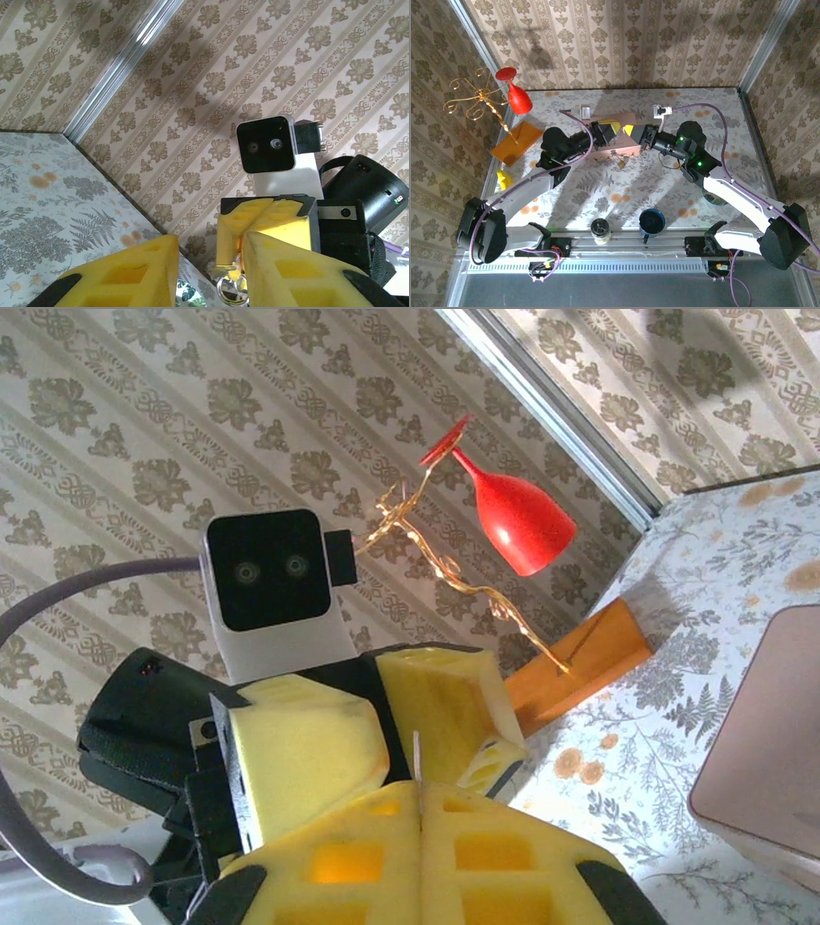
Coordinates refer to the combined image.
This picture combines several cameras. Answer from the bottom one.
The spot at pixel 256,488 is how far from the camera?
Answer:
The spot at pixel 256,488 sits 66.7 centimeters from the camera.
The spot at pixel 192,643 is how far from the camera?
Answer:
The spot at pixel 192,643 sits 64.4 centimeters from the camera.
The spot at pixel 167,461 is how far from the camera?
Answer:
The spot at pixel 167,461 sits 63.4 centimeters from the camera.
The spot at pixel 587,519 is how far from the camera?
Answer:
The spot at pixel 587,519 sits 81.8 centimeters from the camera.
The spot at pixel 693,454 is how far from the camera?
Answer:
The spot at pixel 693,454 sits 68.8 centimeters from the camera.
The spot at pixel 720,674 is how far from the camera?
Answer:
The spot at pixel 720,674 sits 48.7 centimeters from the camera.
